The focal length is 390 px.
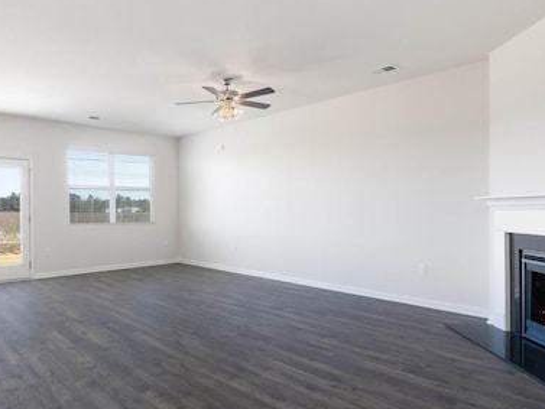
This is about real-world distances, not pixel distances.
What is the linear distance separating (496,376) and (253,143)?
4.91 metres

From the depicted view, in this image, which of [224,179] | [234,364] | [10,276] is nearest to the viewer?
[234,364]

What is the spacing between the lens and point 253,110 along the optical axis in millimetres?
6381

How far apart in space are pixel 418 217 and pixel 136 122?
15.8ft

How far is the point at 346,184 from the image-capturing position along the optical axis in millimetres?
5698

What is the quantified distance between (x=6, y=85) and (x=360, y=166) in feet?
15.6

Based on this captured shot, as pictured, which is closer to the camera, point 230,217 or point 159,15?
point 159,15

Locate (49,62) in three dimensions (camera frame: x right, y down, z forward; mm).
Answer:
(-2393, -1520, 3845)

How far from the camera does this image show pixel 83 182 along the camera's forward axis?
6886 mm

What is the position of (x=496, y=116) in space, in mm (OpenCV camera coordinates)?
(2179, -878, 4279)

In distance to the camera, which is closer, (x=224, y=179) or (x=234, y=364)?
(x=234, y=364)

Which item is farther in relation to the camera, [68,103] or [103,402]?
[68,103]

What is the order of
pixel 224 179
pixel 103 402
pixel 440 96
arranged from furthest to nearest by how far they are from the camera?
1. pixel 224 179
2. pixel 440 96
3. pixel 103 402

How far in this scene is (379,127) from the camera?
5.38 meters

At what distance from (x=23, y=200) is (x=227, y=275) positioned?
12.4 ft

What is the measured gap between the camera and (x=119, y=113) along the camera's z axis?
238 inches

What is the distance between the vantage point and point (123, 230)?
24.6 feet

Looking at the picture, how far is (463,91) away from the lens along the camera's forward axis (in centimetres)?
472

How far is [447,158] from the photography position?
485 cm

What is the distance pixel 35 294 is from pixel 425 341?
16.1 ft

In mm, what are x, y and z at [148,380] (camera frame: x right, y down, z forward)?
(-904, 1267, 2662)

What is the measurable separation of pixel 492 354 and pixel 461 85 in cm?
286

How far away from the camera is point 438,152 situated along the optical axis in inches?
193
